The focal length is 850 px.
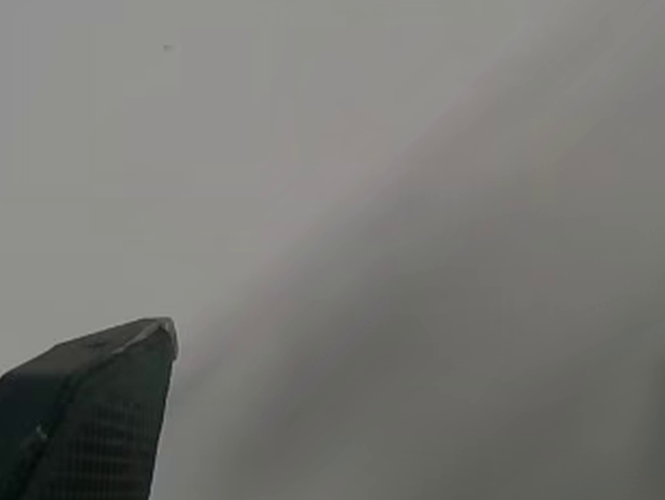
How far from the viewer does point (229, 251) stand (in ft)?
0.469

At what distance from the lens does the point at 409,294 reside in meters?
0.132

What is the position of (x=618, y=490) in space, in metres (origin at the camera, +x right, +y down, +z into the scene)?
(0.039, 0.032, 0.111)

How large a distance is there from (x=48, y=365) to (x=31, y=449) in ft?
0.046

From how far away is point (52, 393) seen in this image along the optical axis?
0.242 ft

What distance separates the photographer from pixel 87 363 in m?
0.081

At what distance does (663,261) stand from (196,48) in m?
0.093

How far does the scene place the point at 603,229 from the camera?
0.127 meters

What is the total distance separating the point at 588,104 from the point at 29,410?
0.327ft

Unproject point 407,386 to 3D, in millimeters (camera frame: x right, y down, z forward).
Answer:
(11, 20, 126)

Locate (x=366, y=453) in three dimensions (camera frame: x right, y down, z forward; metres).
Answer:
(0.005, 0.029, 0.122)

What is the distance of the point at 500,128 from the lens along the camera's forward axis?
0.139 m

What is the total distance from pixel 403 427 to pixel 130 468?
0.047 meters

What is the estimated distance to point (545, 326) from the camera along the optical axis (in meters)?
0.124

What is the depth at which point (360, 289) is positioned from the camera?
134 mm

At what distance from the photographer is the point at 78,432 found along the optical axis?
7.4cm

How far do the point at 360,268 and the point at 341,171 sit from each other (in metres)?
0.018
